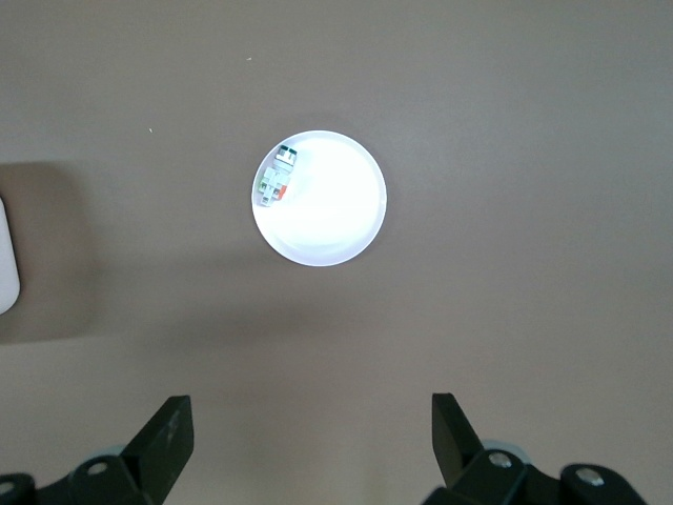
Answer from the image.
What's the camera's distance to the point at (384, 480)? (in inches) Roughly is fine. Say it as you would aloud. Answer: twenty-five inches
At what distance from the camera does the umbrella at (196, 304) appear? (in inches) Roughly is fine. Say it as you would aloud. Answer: not in frame
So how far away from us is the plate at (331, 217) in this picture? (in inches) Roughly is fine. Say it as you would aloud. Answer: twenty-three inches
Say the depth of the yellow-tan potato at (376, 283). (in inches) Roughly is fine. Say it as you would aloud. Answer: yellow-tan potato not visible
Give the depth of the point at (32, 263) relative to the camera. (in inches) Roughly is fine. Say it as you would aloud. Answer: twenty-three inches
